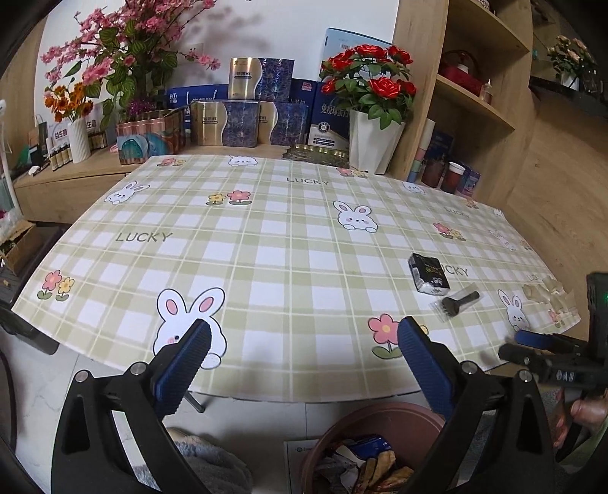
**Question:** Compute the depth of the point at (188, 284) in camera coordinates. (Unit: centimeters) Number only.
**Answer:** 23.2

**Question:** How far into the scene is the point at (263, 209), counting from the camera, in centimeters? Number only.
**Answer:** 37.1

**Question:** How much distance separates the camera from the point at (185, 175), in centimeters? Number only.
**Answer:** 43.9

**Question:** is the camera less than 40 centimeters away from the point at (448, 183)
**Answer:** No

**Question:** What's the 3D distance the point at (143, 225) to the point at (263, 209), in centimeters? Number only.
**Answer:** 19.6

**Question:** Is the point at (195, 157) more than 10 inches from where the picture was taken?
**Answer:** Yes

